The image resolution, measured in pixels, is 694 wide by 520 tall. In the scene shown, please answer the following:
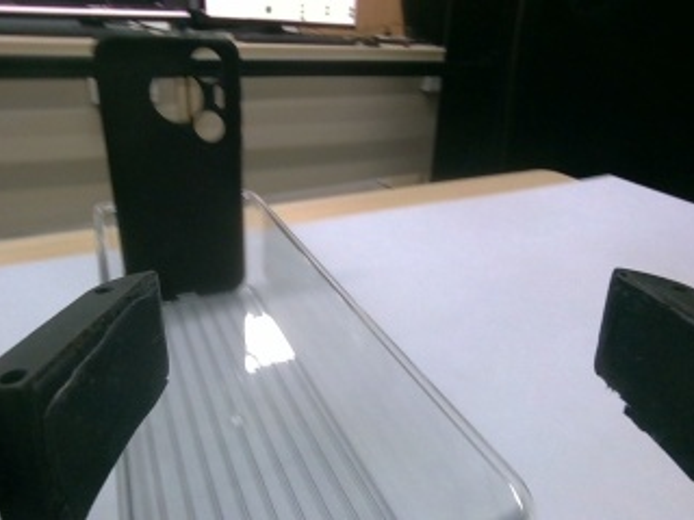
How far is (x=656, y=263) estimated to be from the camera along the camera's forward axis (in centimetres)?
44.1

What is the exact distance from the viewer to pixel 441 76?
4.578 feet

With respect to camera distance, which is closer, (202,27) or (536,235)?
(536,235)

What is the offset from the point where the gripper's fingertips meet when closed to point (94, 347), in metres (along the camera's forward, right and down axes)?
(-0.044, -0.045, 0.006)

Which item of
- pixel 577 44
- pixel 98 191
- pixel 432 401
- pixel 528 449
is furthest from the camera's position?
pixel 98 191

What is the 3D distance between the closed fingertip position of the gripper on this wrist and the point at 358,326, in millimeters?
87

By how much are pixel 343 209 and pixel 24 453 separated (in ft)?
1.634

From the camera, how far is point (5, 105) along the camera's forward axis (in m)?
1.175

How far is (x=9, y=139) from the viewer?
121.1 cm

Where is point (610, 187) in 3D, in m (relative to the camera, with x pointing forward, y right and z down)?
(0.626, 0.347, -0.096)

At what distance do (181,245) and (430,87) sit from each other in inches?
69.24

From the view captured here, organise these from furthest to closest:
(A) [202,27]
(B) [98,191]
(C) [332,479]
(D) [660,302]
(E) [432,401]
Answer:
(A) [202,27] > (B) [98,191] > (C) [332,479] > (E) [432,401] > (D) [660,302]

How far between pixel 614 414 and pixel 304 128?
1.556 metres

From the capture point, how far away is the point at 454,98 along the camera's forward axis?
145.0cm

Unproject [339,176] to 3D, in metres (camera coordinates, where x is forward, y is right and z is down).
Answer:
(1.861, -0.031, -0.330)

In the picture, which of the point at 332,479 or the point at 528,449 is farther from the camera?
the point at 528,449

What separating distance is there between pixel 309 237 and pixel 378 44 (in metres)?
1.673

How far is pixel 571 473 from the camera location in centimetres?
22.6

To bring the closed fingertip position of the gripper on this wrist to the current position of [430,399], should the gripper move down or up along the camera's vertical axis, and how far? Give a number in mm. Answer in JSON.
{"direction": "down", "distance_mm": 39}

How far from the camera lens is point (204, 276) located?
1.065ft

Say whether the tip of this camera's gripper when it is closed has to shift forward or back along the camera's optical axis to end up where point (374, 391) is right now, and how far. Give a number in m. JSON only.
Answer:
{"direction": "forward", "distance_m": 0.083}

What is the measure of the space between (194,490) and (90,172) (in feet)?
4.523

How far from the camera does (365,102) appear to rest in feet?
5.809

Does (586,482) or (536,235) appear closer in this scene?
(586,482)

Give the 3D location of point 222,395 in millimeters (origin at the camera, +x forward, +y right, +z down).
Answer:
(257, -69, 75)

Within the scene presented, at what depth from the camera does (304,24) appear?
1.800 metres

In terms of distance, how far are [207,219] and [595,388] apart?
0.261 metres
